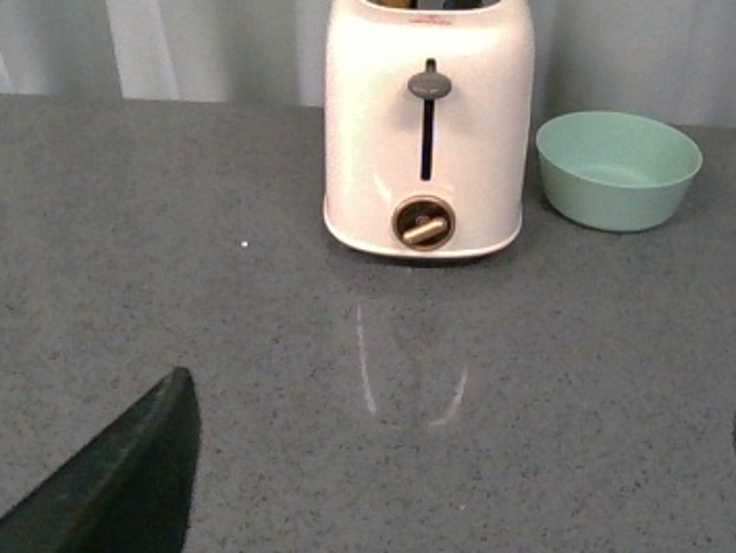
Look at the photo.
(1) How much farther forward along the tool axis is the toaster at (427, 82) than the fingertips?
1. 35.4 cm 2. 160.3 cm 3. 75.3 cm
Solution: 1. 35.4 cm
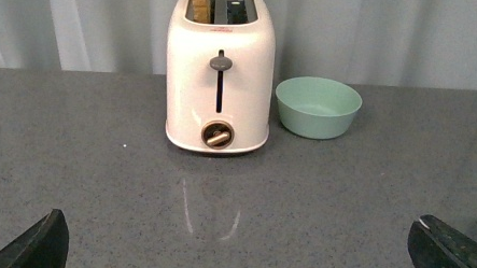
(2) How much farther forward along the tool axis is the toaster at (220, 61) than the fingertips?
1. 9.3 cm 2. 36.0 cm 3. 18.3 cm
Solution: 2. 36.0 cm
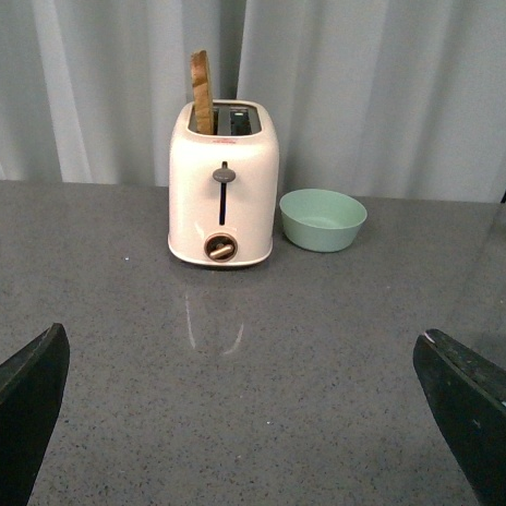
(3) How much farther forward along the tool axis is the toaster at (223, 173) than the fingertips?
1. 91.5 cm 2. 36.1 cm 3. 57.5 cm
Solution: 2. 36.1 cm
